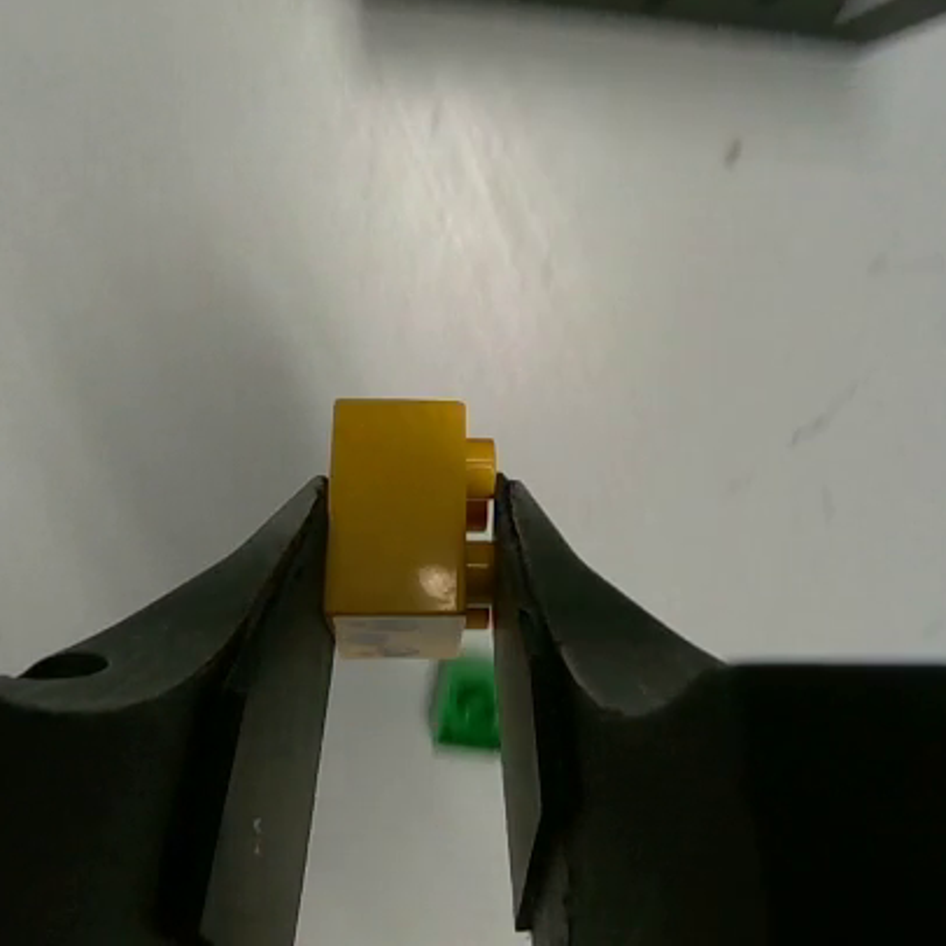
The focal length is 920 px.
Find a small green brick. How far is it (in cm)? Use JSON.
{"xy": [464, 695], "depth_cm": 34.1}
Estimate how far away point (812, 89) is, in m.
0.34
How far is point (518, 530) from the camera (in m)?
0.12
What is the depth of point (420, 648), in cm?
14.9
